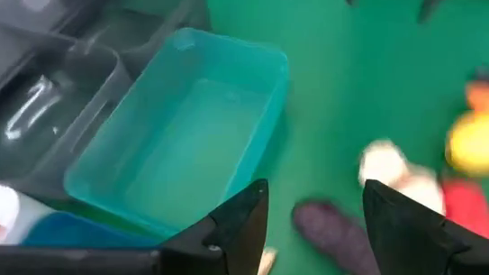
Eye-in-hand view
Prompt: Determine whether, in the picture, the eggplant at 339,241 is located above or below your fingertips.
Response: below

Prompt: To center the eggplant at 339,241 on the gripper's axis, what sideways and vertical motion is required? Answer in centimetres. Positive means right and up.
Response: 3.2, -8.9

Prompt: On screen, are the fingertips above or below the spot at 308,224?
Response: above

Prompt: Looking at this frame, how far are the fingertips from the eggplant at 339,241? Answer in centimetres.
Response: 12.9

